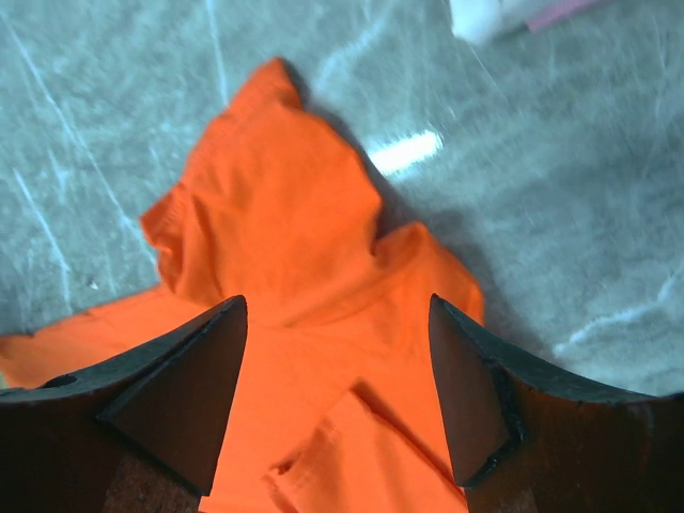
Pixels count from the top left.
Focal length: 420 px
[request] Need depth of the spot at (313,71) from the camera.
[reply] 222 millimetres.
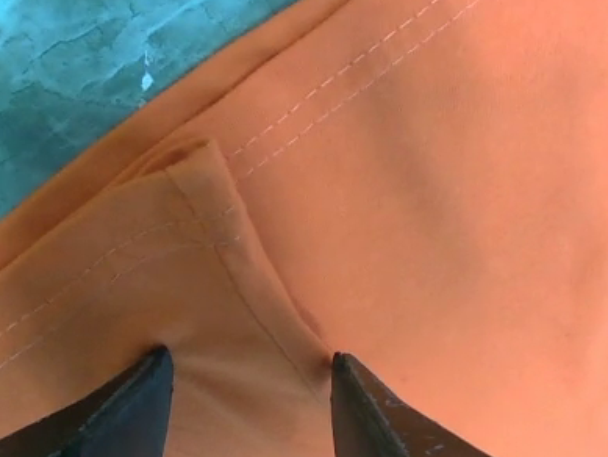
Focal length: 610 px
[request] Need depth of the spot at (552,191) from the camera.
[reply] 175 millimetres.
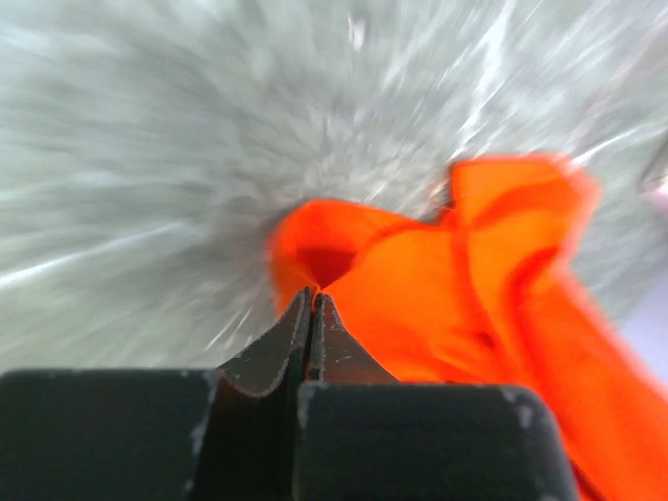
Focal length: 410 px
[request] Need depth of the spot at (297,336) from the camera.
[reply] 101 millimetres.
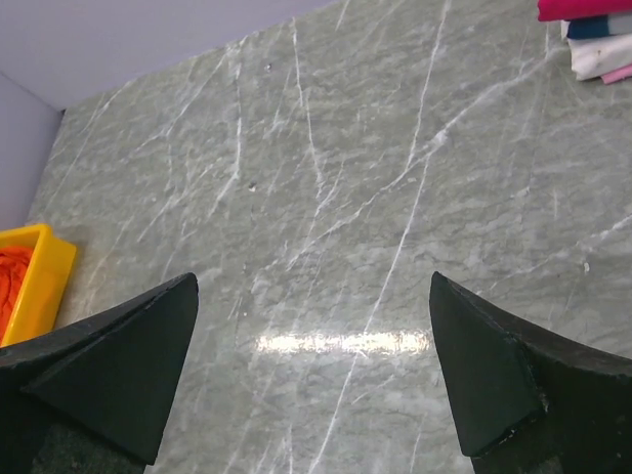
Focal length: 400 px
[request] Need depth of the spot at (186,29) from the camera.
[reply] 641 millimetres.
